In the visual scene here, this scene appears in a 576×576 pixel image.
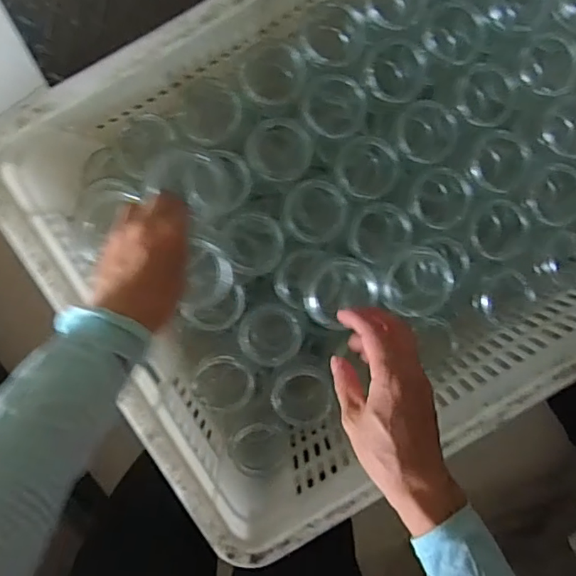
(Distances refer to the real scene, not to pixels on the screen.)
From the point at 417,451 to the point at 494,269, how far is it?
29.4cm

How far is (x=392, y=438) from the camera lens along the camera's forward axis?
340 millimetres

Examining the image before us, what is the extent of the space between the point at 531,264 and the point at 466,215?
92 millimetres

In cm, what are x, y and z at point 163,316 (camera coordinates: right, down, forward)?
(-8.8, 2.0, 36.7)

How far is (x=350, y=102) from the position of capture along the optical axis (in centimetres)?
54.5

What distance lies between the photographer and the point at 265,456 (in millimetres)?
588

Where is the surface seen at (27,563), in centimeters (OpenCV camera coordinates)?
(-12.2, 12.9, 25.1)

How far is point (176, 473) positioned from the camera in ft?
1.461

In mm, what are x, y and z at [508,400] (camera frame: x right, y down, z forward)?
(191, 97, 447)

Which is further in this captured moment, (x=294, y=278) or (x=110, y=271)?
(x=294, y=278)

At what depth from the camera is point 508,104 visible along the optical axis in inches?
20.12

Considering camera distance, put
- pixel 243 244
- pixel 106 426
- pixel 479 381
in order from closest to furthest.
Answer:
pixel 106 426 → pixel 479 381 → pixel 243 244

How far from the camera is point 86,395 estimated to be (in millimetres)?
296

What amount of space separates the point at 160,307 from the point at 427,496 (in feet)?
0.709

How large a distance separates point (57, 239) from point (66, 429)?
21.5 centimetres

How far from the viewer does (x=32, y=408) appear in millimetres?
266

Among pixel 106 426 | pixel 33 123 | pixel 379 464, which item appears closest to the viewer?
pixel 106 426

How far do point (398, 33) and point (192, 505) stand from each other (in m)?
0.468

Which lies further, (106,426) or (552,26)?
(552,26)

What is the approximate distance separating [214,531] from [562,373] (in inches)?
12.81

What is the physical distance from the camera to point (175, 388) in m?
0.524

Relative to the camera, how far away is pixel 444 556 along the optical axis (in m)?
0.318

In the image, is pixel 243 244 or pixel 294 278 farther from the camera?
pixel 243 244
